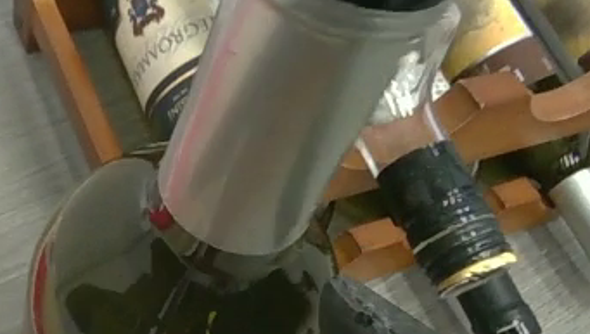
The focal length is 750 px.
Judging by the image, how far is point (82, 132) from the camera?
1.216 ft

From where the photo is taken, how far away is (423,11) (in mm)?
96

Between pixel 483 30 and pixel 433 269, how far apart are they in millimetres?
233

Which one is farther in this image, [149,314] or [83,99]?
[83,99]

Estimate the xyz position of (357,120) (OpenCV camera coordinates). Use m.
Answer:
(0.009, -0.007, 0.114)

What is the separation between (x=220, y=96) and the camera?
0.11 metres

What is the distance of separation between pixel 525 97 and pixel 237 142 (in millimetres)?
213

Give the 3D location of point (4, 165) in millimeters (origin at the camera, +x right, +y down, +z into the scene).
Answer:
(-155, -1, 380)

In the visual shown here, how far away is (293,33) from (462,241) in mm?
169

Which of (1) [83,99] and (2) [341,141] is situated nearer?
(2) [341,141]

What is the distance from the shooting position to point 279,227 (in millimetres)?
130

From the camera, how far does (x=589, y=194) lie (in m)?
0.45

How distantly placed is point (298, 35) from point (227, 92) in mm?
17

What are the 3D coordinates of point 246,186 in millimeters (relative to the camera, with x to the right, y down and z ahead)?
(-8, 3, 121)

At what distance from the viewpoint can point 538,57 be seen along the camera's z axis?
1.477ft

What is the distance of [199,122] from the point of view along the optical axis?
11.8cm

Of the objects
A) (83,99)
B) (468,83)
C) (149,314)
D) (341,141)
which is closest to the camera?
(341,141)

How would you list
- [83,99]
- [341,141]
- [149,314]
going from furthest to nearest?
[83,99] > [149,314] > [341,141]

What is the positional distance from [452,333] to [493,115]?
0.16m

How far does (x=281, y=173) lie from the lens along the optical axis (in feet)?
0.39

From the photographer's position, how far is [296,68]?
0.10m
